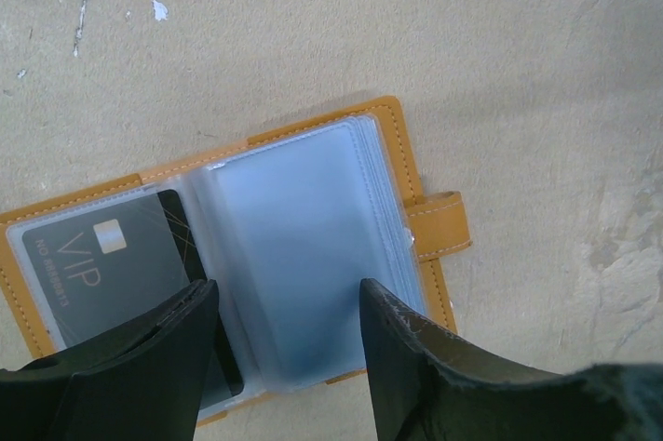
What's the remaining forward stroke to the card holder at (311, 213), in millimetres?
14 mm

